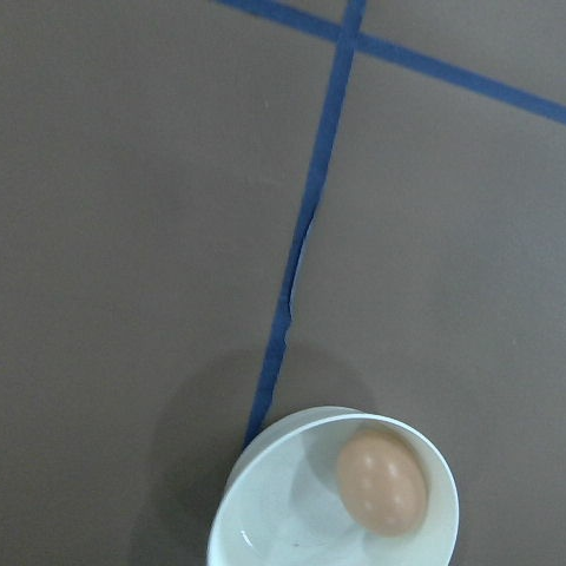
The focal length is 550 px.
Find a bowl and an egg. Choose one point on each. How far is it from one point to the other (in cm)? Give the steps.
Bowl: at (282, 515), depth ~ 28.6 cm
Egg: at (379, 474), depth ~ 27.3 cm
Difference across the image ~ 5.6 cm
Depth difference = 28.6 - 27.3 = 1.3 cm
Distance = sqrt(difference across the image**2 + depth difference**2) = sqrt(5.6**2 + 1.3**2) = 5.7 cm
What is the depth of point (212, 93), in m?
0.258
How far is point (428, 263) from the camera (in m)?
0.302
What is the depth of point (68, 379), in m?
0.252
